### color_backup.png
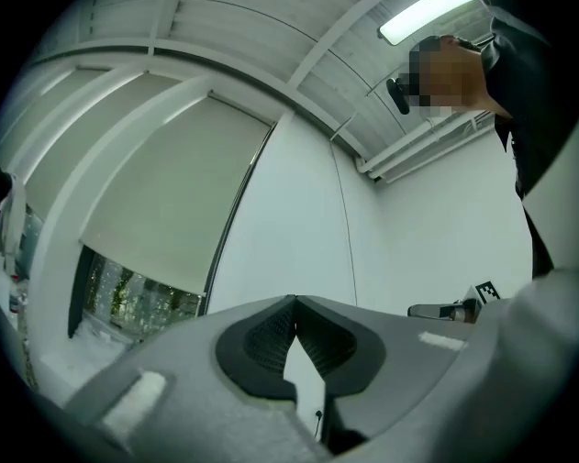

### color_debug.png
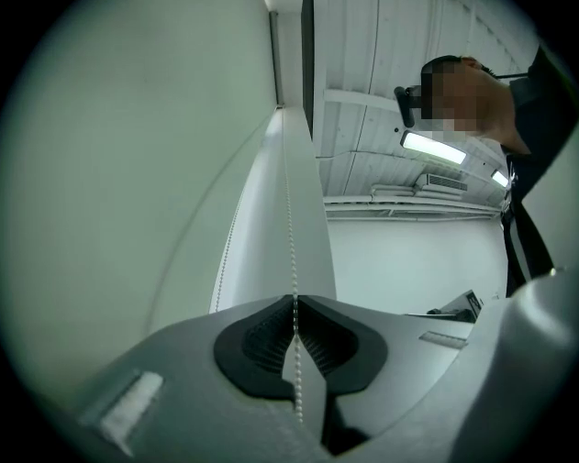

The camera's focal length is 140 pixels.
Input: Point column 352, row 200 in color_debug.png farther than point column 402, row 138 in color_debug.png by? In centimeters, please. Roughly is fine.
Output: 66 cm
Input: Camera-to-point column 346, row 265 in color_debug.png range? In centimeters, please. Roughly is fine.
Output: 167 cm
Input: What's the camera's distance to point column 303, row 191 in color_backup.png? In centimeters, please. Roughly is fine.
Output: 80 cm
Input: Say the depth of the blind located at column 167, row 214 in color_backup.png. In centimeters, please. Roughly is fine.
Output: 53 cm
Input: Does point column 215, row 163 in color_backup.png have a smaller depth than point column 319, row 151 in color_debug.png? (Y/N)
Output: Y
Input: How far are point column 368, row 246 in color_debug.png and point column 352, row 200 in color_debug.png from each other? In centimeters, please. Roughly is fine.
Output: 71 cm
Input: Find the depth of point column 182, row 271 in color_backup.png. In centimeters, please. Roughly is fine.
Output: 52 cm
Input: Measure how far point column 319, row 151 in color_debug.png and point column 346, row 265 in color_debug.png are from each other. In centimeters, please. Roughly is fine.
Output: 138 cm
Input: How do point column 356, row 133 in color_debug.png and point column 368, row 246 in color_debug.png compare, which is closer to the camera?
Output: Point column 356, row 133 in color_debug.png
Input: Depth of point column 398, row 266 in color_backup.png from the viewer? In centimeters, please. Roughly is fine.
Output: 112 cm
